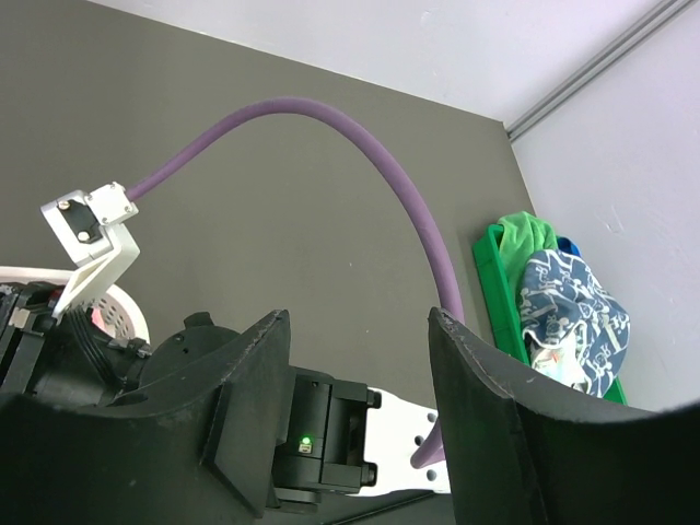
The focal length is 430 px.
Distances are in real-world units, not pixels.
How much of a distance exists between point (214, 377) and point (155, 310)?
1.520ft

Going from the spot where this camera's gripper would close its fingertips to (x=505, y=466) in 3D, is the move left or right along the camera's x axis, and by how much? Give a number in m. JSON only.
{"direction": "right", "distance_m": 0.024}

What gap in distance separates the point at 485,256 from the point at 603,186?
0.350m

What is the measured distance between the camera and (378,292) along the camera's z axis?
67.0cm

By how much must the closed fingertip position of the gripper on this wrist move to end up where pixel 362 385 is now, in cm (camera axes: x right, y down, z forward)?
(0.4, 6.2, 13.6)

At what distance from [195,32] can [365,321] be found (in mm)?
540

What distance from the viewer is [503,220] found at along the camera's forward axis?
0.818 metres

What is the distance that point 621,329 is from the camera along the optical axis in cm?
75.6

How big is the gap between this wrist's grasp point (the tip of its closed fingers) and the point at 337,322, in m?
0.469

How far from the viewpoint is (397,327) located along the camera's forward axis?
0.661 meters

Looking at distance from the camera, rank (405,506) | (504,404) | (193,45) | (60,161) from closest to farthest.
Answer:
1. (504,404)
2. (60,161)
3. (405,506)
4. (193,45)

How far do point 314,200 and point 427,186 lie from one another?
0.254 metres

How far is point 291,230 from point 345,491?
1.417 ft

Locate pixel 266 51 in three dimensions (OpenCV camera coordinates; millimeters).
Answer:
(-158, -373, 749)

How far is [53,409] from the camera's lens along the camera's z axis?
0.041 metres

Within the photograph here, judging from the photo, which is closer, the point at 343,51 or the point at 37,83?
the point at 37,83

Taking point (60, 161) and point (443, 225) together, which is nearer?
point (60, 161)

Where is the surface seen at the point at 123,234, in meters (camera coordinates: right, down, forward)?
(-0.139, -0.017, 0.254)

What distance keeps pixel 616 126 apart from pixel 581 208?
0.590 ft

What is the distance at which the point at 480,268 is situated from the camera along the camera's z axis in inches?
31.13

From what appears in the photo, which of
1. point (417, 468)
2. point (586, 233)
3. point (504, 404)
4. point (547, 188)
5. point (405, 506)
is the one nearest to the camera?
point (504, 404)

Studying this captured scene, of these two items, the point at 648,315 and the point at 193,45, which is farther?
the point at 648,315

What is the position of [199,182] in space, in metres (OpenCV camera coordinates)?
(-0.216, -0.113, 0.590)

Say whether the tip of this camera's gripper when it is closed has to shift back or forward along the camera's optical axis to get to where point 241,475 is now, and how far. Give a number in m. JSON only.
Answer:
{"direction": "back", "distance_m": 0.059}

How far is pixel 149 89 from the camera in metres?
0.606

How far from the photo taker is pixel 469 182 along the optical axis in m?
0.896

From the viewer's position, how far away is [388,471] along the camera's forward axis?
264 mm
